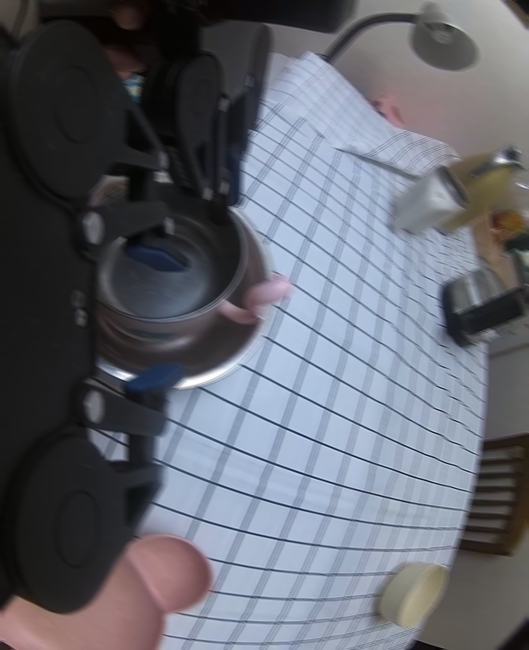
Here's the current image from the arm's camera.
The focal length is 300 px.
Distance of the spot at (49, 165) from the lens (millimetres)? Around 39 mm.
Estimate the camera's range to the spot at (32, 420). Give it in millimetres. About 39 mm from the camera.
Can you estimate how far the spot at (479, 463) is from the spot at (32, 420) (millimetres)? Approximately 1317 mm.
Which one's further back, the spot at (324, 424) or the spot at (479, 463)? The spot at (479, 463) is further.
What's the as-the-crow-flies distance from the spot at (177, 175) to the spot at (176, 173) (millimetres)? They're about 1 mm apart.
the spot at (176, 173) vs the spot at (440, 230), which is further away The spot at (440, 230), by depth.
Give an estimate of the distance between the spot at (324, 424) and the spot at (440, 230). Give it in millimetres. roughly 552 mm
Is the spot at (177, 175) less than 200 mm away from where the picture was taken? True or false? True
